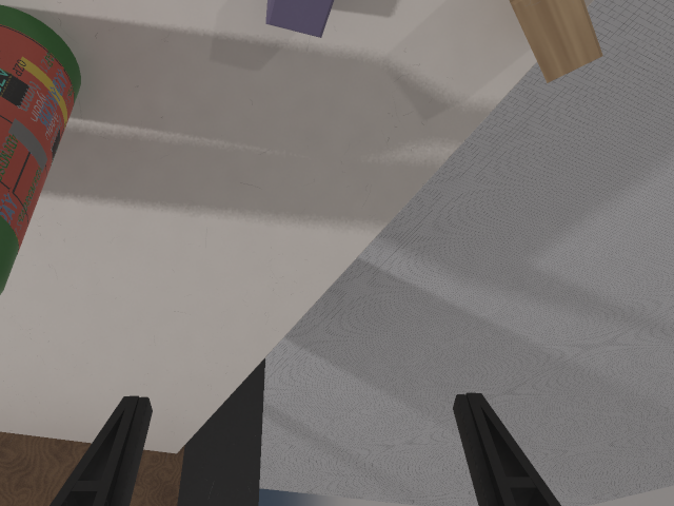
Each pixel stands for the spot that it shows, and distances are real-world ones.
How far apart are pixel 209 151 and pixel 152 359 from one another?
32.8 centimetres

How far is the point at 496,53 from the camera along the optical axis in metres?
0.294

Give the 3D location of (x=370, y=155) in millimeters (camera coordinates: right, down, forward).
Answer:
(21, -62, 350)

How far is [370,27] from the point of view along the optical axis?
27.8 centimetres

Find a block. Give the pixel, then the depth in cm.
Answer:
(558,34), 24.3 cm

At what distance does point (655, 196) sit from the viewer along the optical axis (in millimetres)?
1618

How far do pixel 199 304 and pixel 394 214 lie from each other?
0.205 meters

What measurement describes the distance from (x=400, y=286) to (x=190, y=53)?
172.4 centimetres

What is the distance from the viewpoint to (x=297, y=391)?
2.750m

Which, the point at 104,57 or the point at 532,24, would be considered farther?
the point at 104,57

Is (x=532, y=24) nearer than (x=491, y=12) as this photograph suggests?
Yes

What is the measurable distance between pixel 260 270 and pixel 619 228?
1.581 m

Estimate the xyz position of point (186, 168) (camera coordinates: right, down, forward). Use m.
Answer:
(-0.098, -0.055, 0.352)

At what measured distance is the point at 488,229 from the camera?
1714 millimetres

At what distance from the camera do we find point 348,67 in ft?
0.972

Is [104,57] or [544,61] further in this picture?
[104,57]

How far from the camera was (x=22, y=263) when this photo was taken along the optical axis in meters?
0.432

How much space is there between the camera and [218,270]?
449 mm
